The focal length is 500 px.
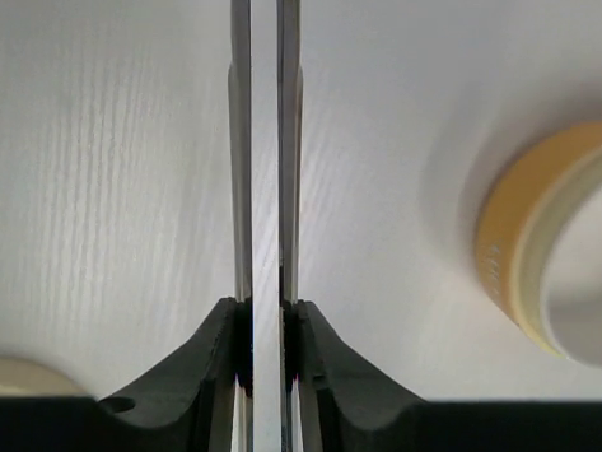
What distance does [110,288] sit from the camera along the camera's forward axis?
242mm

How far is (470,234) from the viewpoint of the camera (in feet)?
0.891

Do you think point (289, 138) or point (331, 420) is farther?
point (289, 138)

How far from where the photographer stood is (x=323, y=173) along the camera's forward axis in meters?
0.245

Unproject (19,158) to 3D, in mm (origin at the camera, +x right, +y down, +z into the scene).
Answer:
(-125, -30, 215)

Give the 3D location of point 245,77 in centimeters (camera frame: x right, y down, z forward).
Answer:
(-2.5, -6.6, 22.2)

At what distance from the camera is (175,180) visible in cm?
23.2

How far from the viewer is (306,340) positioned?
11.1 centimetres

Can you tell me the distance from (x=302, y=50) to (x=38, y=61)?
0.113 meters

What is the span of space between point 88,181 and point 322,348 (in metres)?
0.165

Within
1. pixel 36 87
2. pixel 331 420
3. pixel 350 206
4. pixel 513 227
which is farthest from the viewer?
pixel 350 206

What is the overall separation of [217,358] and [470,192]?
7.95 inches

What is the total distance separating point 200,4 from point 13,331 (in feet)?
0.594

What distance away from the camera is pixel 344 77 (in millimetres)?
232

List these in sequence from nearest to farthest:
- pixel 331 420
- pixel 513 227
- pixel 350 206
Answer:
pixel 331 420, pixel 513 227, pixel 350 206

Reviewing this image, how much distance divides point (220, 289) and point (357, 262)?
0.073m

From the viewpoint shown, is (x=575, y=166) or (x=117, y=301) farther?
(x=117, y=301)

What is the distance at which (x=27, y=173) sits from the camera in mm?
217

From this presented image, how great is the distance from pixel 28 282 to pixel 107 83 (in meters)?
0.103

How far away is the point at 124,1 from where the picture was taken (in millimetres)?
204

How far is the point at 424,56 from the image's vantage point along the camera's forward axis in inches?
9.29

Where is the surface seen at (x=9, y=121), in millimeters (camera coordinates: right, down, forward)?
(-126, -45, 209)

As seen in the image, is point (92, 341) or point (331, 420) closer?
point (331, 420)
